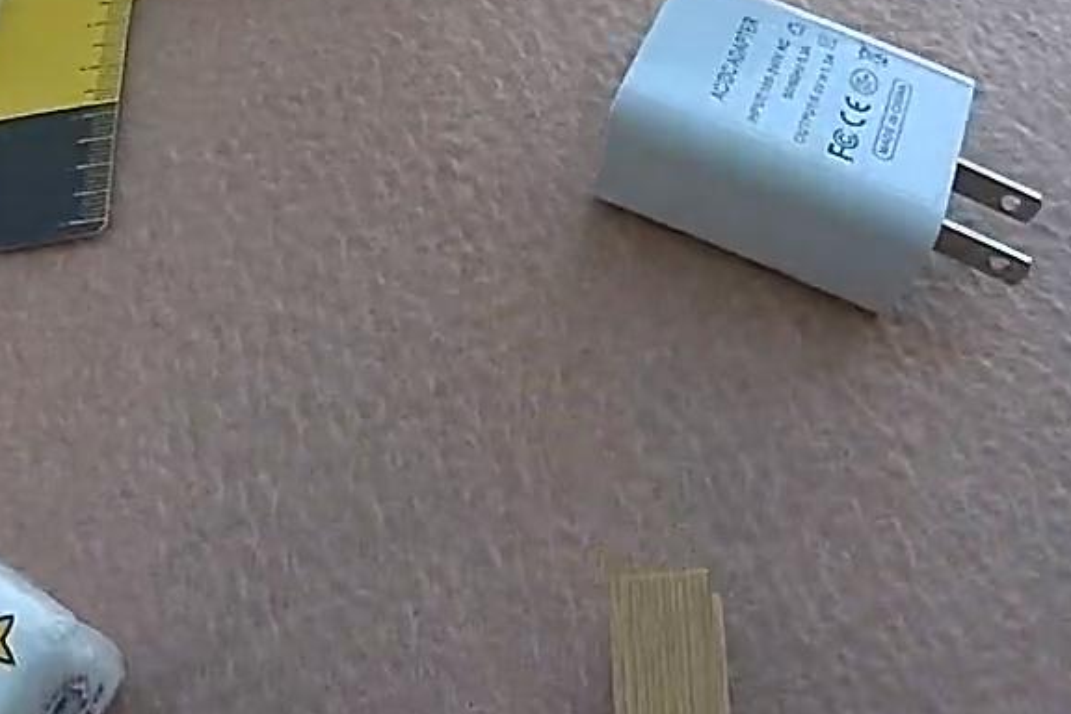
Operator: Suppose the picture is shown in a mirror. Does the white power adapter then appear on the left?
A) no
B) yes
Robot: B
Operator: To move the white power adapter toward the middle of the image, do I slide it right or left?
A) left
B) right
Robot: A
